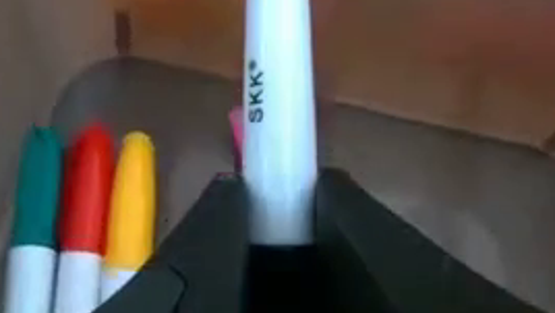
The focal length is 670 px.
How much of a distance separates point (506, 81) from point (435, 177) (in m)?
0.035

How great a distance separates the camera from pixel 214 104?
0.210 metres

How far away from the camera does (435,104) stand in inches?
8.45

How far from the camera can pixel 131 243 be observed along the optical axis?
17.4 centimetres

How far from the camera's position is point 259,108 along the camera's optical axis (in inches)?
3.78

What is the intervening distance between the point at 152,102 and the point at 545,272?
0.409ft

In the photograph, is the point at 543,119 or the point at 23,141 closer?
the point at 23,141

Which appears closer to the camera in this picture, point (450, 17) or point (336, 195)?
point (336, 195)

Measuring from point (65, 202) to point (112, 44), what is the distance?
2.20 inches

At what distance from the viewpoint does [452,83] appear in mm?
206

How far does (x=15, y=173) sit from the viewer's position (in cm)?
18.3

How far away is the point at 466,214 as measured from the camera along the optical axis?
20.7 cm

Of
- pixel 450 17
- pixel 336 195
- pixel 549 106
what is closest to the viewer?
pixel 336 195

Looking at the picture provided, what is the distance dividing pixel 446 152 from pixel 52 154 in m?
0.118

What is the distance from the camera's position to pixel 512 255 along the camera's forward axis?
0.204 meters

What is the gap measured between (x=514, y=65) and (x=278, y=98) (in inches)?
4.74

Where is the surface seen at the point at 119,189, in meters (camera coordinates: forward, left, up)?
(0.179, 0.043, -0.009)

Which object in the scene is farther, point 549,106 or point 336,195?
point 549,106

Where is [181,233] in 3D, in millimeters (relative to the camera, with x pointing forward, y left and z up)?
(82, 12, -9)

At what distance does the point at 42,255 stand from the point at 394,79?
0.374 ft

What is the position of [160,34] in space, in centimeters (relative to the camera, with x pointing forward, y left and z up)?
(20.3, 3.6, 3.8)

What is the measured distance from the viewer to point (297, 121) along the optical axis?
9.5cm

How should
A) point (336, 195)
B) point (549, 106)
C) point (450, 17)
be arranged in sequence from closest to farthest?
1. point (336, 195)
2. point (450, 17)
3. point (549, 106)
